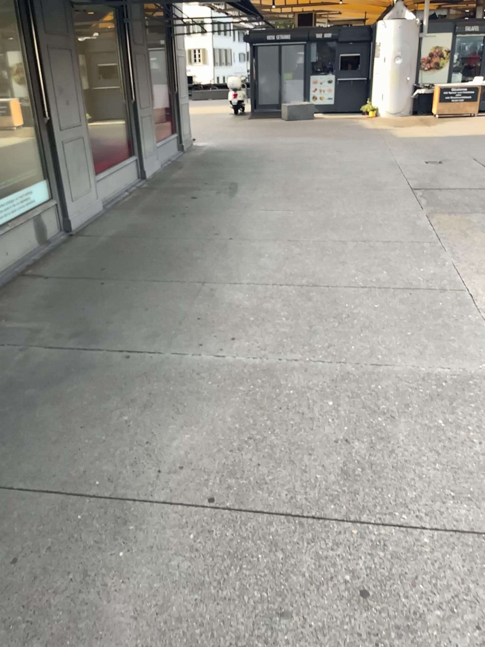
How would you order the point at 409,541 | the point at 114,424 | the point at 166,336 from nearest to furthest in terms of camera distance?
1. the point at 409,541
2. the point at 114,424
3. the point at 166,336

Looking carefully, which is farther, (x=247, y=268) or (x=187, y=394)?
(x=247, y=268)

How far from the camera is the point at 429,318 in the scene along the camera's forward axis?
133 inches

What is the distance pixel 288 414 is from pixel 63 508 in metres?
1.03

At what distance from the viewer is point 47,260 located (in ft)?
15.3

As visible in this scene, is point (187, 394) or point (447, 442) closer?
point (447, 442)

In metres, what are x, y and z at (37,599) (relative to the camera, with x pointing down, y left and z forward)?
(0.85, 0.61, 1.64)

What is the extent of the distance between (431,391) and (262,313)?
1243 mm

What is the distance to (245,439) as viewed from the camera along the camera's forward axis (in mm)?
2314

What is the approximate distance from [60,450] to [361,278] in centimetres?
254

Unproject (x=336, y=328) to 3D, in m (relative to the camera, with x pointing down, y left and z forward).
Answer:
(0.07, -0.57, 3.27)

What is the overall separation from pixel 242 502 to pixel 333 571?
41 cm

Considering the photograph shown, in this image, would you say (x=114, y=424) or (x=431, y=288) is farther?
(x=431, y=288)

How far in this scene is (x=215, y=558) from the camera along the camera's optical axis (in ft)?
5.73

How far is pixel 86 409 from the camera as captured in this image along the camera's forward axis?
255 centimetres

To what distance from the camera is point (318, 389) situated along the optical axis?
8.73 feet

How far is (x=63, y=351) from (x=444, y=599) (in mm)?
2285

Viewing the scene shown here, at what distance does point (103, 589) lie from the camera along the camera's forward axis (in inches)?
65.3

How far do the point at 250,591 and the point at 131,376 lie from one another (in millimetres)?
1417

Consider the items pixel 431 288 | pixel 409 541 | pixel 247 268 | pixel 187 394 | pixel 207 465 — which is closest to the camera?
pixel 409 541

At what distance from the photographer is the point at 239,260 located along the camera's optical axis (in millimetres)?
4438

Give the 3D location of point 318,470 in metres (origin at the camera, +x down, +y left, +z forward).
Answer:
(0.60, -0.30, 2.12)

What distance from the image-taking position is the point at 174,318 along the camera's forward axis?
3453 mm
